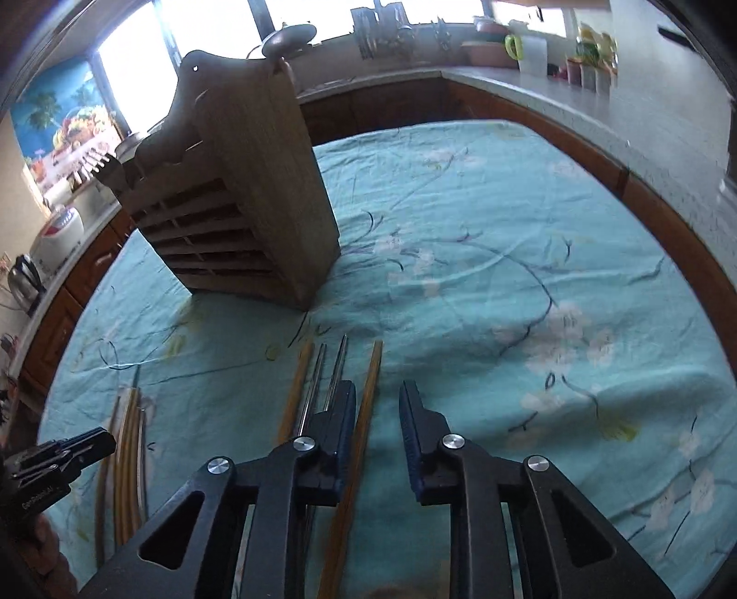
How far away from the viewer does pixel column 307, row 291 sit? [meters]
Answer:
0.171 m
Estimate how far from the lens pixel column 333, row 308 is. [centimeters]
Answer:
16.7 cm
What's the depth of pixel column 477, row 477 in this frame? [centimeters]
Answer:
6.2 cm
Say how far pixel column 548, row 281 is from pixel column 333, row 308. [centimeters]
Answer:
12.9 cm
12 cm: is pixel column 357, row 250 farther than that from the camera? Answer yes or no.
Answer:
yes
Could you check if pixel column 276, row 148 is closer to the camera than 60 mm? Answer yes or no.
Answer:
no
